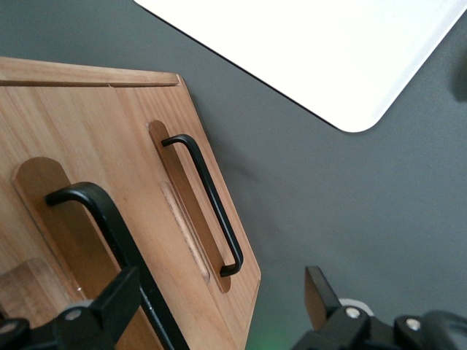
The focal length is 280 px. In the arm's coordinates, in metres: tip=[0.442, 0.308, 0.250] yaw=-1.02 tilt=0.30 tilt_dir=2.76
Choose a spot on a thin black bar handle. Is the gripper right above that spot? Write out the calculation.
Thin black bar handle: pixel (229, 270)
Where the gripper would land: (275, 157)
Offset right in the image ≈ -0.036 m
Offset up in the image ≈ -0.102 m
Image right, in the arm's axes = (cos(yaw), sin(yaw)) = (cos(-1.02), sin(-1.02)) = (0.523, -0.852)
Image up, in the arm's axes = (-sin(yaw), cos(yaw)) = (0.852, 0.523)
Move = offset right × image right + offset up × image up = -0.036 × (0.523, -0.852) + (-0.102) × (0.852, 0.523) = (-0.106, -0.023) m
Goal = tip + move = (0.442, 0.308) + (-0.106, -0.023) = (0.336, 0.285) m
Distance to move = √((-0.106)² + (-0.023)²) = 0.108 m
Lined up (within 0.02 m)? 0.108 ≥ 0.02, so no
